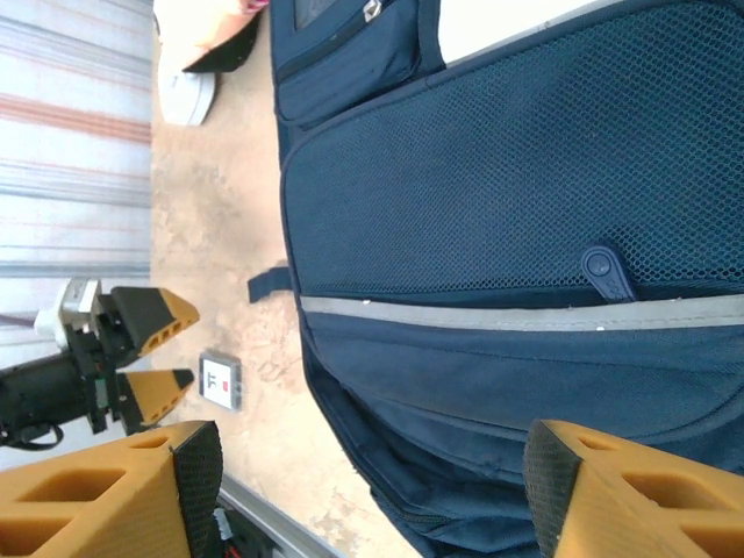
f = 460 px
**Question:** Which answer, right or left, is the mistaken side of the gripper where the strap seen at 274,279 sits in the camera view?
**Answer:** Right.

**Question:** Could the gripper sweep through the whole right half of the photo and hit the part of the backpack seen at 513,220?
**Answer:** Yes.

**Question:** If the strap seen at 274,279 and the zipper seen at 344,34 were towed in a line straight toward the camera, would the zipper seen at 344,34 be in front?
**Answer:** Yes.

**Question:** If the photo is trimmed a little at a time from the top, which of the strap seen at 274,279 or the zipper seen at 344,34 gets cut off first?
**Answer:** The zipper.

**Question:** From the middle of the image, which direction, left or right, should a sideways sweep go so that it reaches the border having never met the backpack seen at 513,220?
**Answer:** Left.

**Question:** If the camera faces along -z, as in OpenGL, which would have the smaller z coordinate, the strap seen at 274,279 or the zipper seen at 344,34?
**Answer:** The strap.

